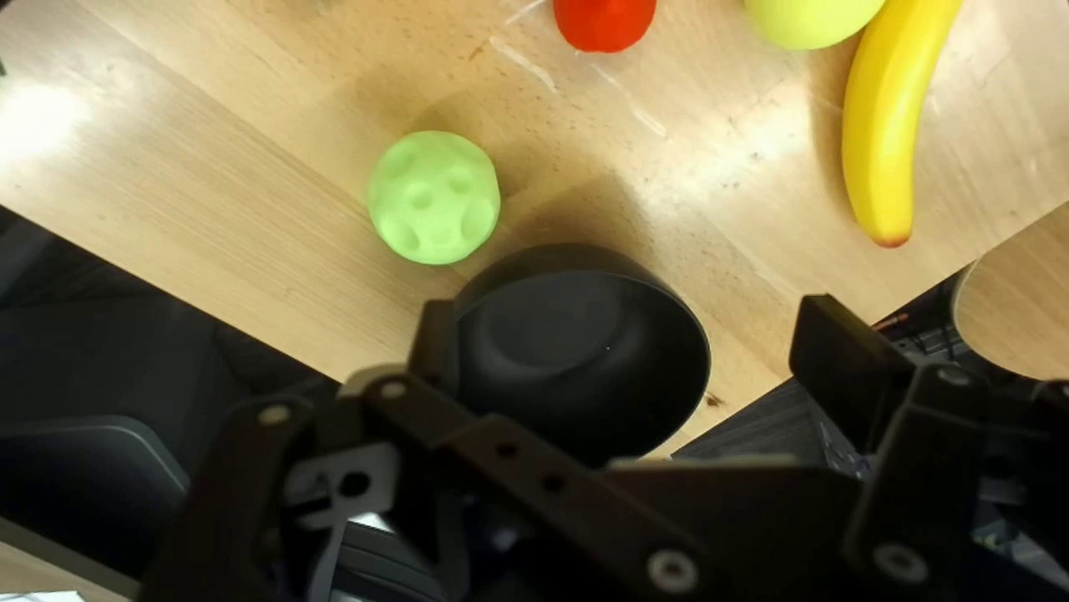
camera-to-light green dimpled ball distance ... 28 cm.
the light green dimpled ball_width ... 6 cm.
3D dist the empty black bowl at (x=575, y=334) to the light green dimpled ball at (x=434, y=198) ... 16 cm.
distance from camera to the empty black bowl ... 40 cm.
